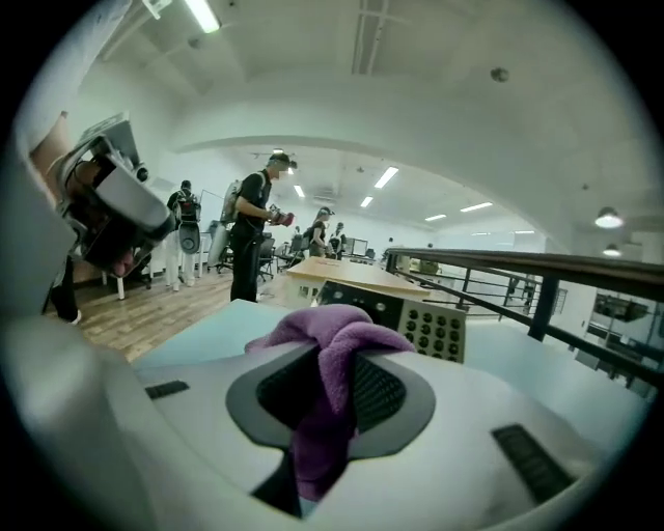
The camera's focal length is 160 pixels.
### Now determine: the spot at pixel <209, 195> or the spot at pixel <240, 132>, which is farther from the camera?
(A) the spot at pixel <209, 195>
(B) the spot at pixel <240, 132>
(A) the spot at pixel <209, 195>

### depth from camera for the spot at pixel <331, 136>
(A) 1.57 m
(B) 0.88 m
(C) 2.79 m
(A) 1.57 m

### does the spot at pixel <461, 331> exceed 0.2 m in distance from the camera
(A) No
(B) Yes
(A) No

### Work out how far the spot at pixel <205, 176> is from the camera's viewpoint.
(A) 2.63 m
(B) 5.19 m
(A) 2.63 m

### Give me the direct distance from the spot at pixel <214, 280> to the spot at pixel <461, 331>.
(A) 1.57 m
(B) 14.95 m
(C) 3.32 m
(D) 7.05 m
(C) 3.32 m

